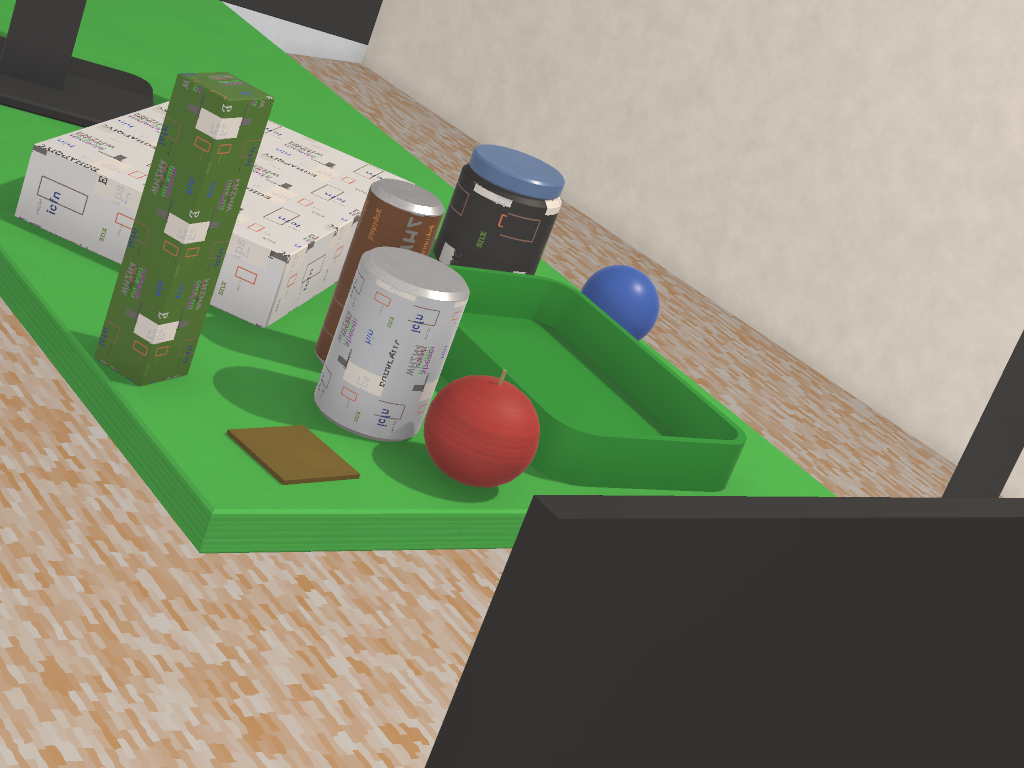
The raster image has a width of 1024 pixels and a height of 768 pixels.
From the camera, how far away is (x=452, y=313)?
1.222 meters

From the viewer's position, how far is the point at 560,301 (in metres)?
1.551

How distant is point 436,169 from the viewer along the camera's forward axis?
195.39 inches

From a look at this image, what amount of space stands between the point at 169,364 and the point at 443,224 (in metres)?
0.444

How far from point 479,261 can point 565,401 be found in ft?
0.687

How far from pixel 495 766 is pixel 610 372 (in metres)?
0.637

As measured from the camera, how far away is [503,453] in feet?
3.932

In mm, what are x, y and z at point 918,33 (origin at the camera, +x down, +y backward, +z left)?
(-794, -4329, -921)

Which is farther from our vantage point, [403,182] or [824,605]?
[403,182]

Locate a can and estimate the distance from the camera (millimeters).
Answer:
(391, 344), 1216 millimeters

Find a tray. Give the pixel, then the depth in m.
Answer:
[591, 388], 1.463 m

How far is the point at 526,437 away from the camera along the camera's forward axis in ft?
3.959

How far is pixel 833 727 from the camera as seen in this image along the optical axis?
3.444 ft

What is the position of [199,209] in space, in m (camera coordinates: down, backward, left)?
(-0.106, -1.156, 0.189)

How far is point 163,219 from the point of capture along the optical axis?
1.164 m

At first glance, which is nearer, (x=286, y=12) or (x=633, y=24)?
(x=286, y=12)

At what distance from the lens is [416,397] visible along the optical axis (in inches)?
48.82

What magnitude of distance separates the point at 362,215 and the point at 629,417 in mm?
274

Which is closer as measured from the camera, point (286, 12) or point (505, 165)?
point (505, 165)
